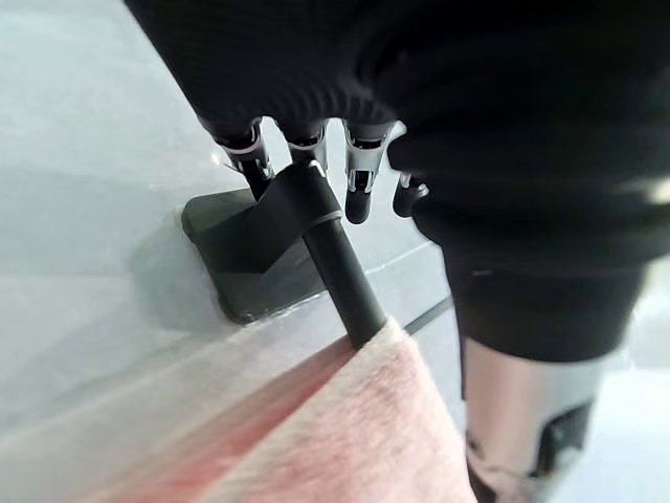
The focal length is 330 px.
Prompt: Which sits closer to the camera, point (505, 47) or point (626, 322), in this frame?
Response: point (505, 47)

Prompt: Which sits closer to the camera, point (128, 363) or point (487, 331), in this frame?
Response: point (487, 331)

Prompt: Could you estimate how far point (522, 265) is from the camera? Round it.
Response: around 0.06 m

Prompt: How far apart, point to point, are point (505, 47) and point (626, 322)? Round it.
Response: around 0.06 m

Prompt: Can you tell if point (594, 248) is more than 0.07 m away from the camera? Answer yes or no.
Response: no

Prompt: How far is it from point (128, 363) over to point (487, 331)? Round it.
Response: around 0.15 m

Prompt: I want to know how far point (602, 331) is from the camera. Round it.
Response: around 0.07 m

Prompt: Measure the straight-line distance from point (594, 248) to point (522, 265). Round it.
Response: around 0.01 m

